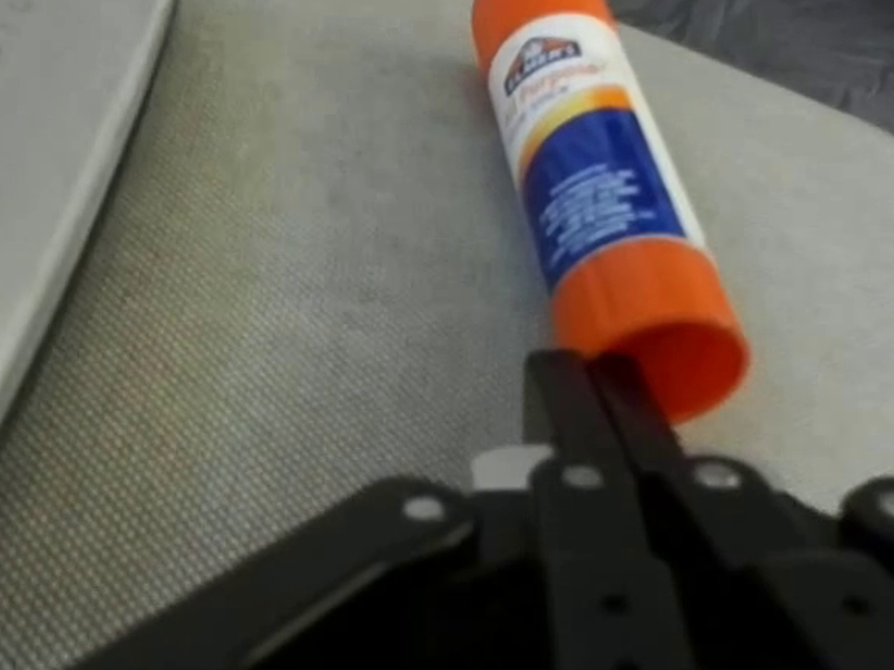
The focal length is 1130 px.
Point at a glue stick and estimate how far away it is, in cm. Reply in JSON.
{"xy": [598, 147], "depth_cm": 18.7}
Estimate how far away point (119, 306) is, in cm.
17.5
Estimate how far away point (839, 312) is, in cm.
23.0
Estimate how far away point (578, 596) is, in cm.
9.8
